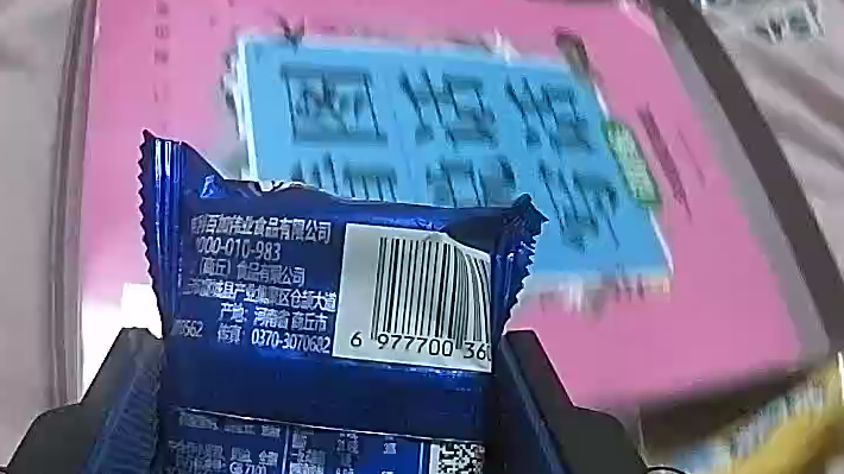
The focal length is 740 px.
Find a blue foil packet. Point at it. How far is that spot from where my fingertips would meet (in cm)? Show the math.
Where the fingertips would meet: at (332, 346), depth ≈ 13.1 cm
Blue foil packet: at (333, 336), depth ≈ 10.5 cm
Forward = object depth − fingertip depth = 10.5 − 13.1 = -2.6 cm
Right of the fingertips ≈ 0.0 cm
Down from the fingertips ≈ -0.8 cm
Total distance = √(forward² + right² + down²) = √((-2.6)² + 0.0² + (-0.8)²) = 2.7 cm
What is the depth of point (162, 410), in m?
0.107
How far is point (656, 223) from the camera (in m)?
0.289
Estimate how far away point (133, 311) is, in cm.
20.7
